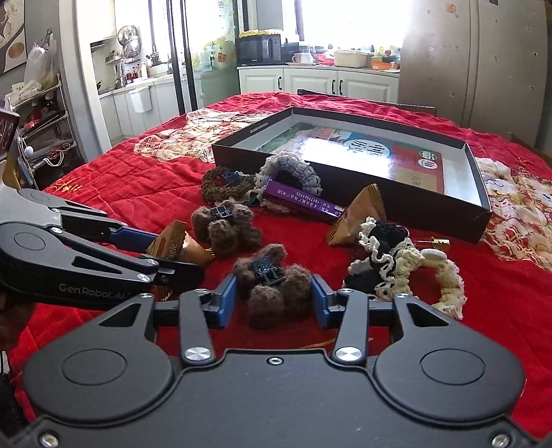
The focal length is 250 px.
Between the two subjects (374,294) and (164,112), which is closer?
(374,294)

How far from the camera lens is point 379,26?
157.1 cm

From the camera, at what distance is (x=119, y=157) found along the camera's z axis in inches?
16.66

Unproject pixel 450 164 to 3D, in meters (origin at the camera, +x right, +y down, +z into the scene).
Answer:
(0.266, -0.080, 0.317)

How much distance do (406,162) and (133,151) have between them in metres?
0.480

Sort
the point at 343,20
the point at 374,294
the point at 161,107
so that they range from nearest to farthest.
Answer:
the point at 374,294 → the point at 343,20 → the point at 161,107

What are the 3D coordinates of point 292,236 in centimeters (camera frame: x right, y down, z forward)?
(1.6, 1.7, 22.4)

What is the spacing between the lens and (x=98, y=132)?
1182mm

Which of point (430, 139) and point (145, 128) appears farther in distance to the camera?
point (145, 128)

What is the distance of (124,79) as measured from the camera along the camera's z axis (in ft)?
9.662

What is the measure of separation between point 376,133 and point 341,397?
1.394 ft

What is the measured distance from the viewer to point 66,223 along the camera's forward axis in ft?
0.457

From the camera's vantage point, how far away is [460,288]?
145 millimetres

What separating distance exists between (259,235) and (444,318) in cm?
16.0

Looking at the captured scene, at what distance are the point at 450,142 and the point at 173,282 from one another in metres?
0.422

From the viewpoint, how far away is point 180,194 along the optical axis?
11.76 inches

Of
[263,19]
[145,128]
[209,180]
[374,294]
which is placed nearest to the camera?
[374,294]

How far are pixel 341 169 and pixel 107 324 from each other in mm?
221

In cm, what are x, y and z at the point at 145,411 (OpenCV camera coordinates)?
(-2.5, 3.8, 3.4)

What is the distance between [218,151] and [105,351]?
287 millimetres

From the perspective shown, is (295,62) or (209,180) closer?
(209,180)

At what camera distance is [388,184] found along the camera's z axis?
0.216 metres

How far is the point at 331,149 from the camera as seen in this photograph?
360 millimetres
